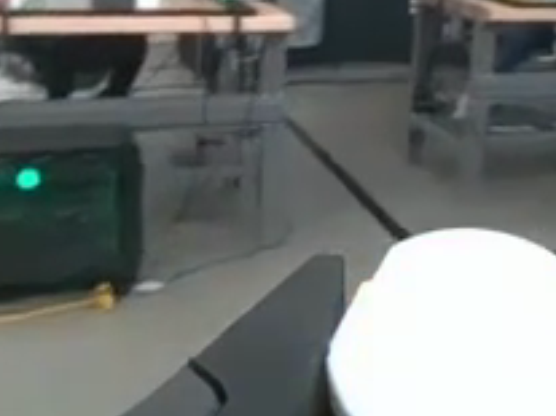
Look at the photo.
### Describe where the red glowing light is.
The glowing light is green, not red; it's on the dark box at left.

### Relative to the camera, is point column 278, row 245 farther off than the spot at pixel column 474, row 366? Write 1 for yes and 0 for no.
1

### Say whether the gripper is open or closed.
It can't be told from this view whether the gripper is open or closed.

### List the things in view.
Workbenches, dark box with a light, yellow cable, floor, black strip on the floor, dark grey angular part, rounded white object

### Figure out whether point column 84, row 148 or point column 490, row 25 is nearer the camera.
Point column 84, row 148 is nearer the lens.

